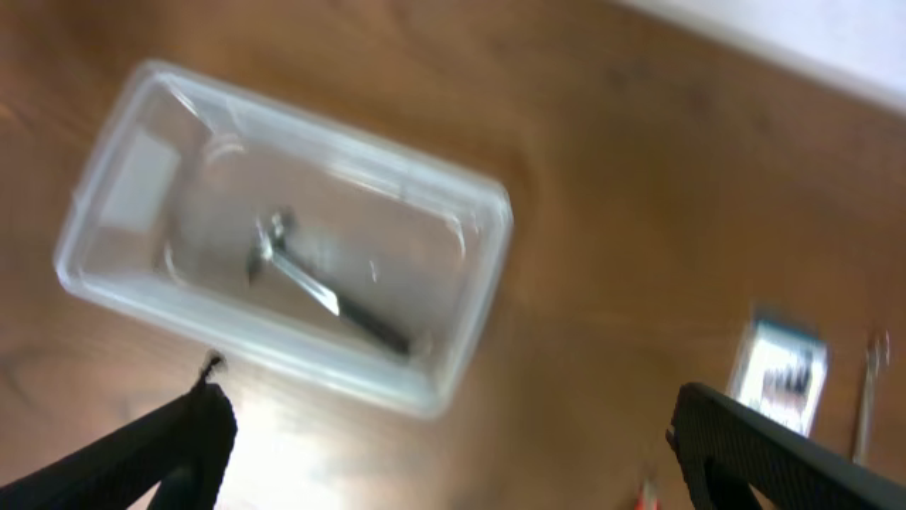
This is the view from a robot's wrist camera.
<question>How far must the fingertips go to be at the hammer located at (272, 228)? Tell me briefly.</question>
<answer>Something like 40.4 centimeters.</answer>
